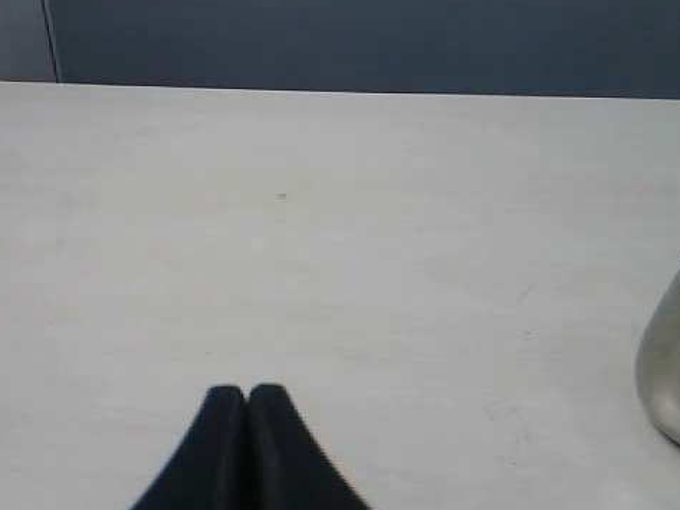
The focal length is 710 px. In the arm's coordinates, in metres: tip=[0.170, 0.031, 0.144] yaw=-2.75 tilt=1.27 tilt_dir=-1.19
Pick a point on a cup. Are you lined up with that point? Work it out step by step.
Cup: pixel (674, 369)
Going straight down, the gripper lands: below the image
Offset right in the image ≈ 0.203 m
Offset up in the image ≈ 0.153 m
Image right, in the arm's axes = (cos(yaw), sin(yaw)) = (cos(-2.75), sin(-2.75)) = (-0.924, -0.382)
Image up, in the arm's axes = (-sin(yaw), cos(yaw)) = (0.382, -0.924)
Move = offset right × image right + offset up × image up = 0.203 × (-0.924, -0.382) + 0.153 × (0.382, -0.924) = (-0.129, -0.219) m
New position = tip + move = (0.170, 0.031) + (-0.129, -0.219) = (0.041, -0.188) m
Length of the move = √((-0.129)² + (-0.219)²) = 0.254 m
Lined up (within 0.02 m)? 0.254 ≥ 0.02, so no
